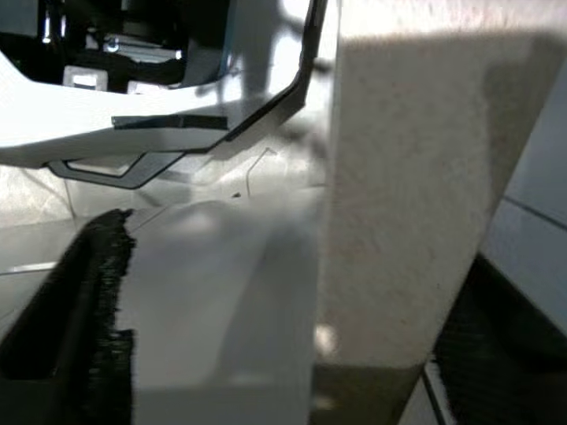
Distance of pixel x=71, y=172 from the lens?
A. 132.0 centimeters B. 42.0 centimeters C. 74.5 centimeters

C.

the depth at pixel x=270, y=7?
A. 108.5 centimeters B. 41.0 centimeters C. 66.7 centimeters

C.

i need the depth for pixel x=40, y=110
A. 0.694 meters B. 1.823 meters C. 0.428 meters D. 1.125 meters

A.

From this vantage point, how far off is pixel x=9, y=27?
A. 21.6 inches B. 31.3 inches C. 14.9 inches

B.

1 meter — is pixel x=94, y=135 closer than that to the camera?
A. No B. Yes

B.

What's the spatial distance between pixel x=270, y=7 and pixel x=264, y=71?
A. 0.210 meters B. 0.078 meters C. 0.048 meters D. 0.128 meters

B.

